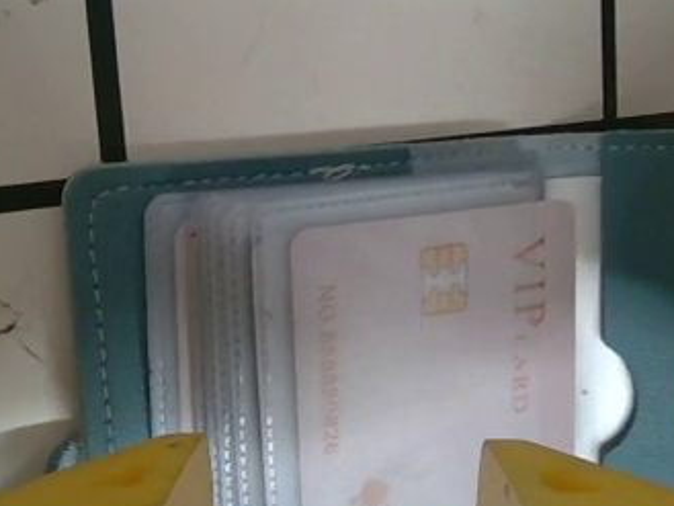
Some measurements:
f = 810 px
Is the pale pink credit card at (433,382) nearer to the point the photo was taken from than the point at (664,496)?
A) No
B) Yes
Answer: A
